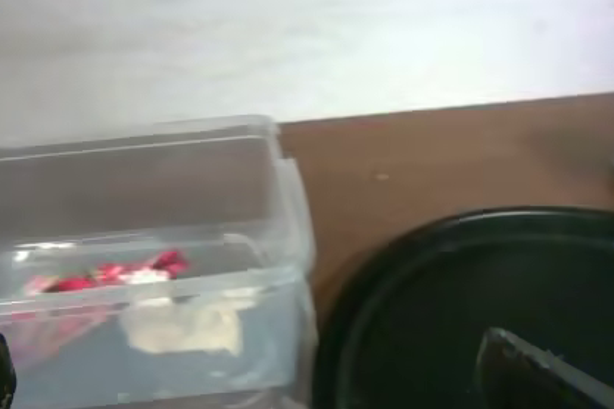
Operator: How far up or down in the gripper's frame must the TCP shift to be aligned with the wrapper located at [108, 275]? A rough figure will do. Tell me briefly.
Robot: Shift 14 cm down.
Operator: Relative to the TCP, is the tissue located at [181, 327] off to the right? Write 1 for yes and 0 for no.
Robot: 0
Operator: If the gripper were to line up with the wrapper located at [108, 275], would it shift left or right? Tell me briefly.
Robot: The wrapper located at [108, 275]? left.
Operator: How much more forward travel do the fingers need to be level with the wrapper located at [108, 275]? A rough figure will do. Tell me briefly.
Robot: The wrapper located at [108, 275] is 21 cm ahead.
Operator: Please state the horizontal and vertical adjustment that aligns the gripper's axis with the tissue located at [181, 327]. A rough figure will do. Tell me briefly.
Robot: Shift 4 cm left and 11 cm down.
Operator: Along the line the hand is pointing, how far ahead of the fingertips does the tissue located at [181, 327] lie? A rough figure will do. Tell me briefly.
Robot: The tissue located at [181, 327] is 13 cm ahead.
